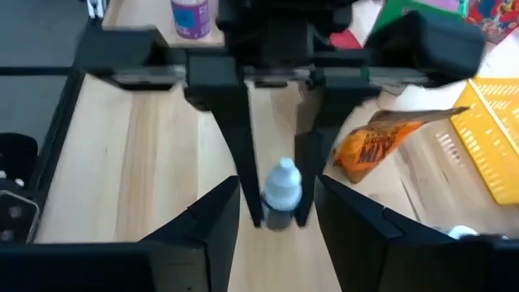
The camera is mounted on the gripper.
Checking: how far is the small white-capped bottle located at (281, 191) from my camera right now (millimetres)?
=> Somewhere near 118 mm.
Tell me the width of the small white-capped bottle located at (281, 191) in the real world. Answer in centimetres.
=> Around 1.8 cm across.
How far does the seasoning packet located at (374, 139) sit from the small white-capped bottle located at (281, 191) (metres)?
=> Around 0.153 m.
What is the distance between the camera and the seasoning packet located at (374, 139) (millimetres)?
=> 236 mm or so.
